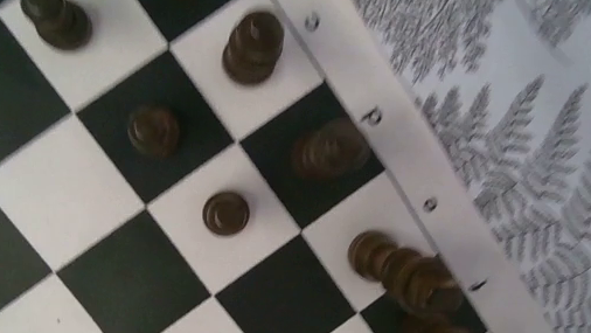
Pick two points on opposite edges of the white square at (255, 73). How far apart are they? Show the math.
Real span ≈ 3.7 cm
Edge pixels: (213, 13), (281, 110)
Span in the image = sqrt((281 - 213)^2 + (110 - 13)^2) = 118 px
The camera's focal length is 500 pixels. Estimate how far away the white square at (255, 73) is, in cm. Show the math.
Distance from the camera = focal length * real span / span in the image = 500 * 3.7 / 118 = 15.7 cm
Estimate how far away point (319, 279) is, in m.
0.177
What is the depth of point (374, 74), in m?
0.170
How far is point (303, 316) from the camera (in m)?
0.178
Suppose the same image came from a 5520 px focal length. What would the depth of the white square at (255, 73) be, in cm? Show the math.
Distance from the camera = focal length * real span / span in the image = 5520 * 3.7 / 118 = 173.1 cm
